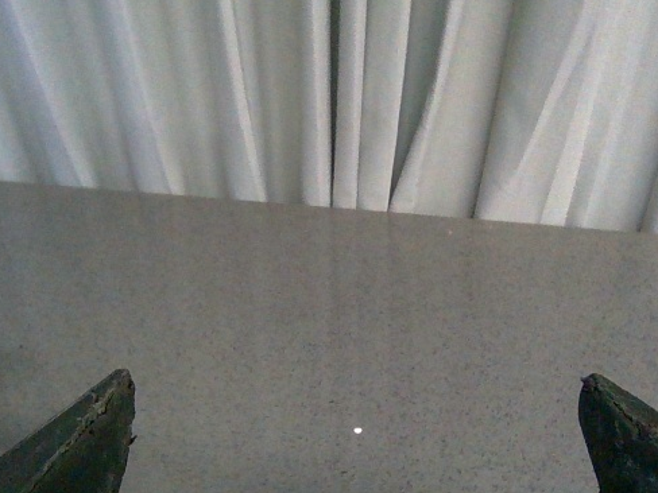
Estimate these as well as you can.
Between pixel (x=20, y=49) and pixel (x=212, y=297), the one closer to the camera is pixel (x=212, y=297).
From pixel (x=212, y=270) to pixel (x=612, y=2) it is 17.8 inches.
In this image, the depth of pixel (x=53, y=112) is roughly 28.0 inches.
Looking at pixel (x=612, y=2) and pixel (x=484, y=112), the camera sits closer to pixel (x=612, y=2).
